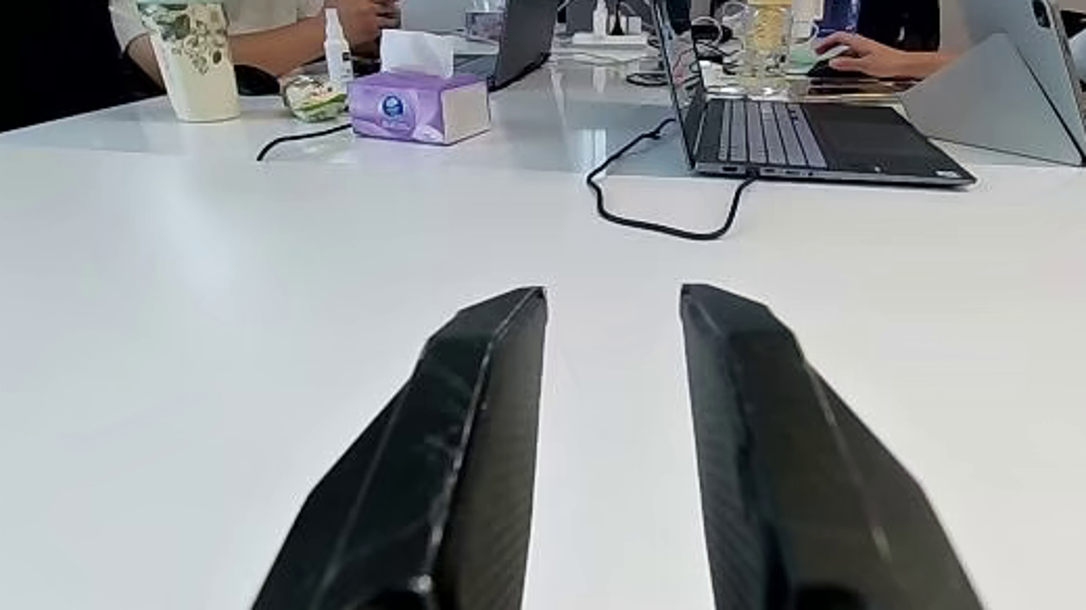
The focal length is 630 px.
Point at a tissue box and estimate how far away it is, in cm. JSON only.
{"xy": [395, 105], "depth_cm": 67.4}
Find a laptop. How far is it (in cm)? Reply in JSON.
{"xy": [738, 136], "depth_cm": 66.3}
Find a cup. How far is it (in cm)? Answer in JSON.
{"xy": [180, 11], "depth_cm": 67.8}
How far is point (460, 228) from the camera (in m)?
0.465
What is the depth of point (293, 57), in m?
0.982
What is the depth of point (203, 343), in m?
0.328
